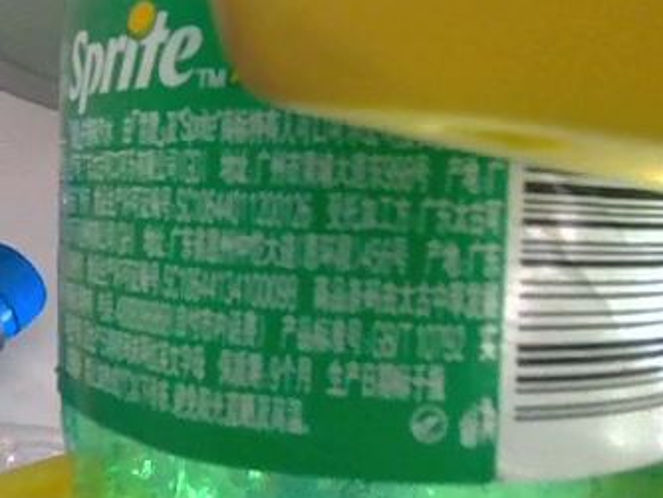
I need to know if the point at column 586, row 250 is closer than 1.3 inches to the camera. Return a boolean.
False
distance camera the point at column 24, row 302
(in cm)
26 centimeters.
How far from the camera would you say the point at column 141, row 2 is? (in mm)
60 millimeters.
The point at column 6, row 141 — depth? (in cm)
33 centimeters.
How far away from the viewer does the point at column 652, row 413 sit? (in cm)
6 centimeters.
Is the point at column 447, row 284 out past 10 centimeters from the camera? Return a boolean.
False
